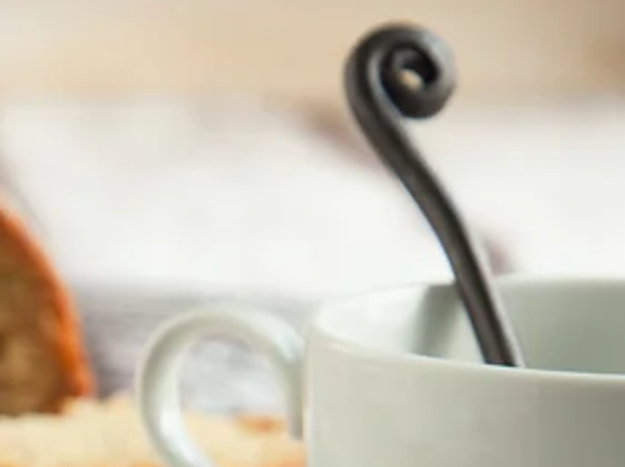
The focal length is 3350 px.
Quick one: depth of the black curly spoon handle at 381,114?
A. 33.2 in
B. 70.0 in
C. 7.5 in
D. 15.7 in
D

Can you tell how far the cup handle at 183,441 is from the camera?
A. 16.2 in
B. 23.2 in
A

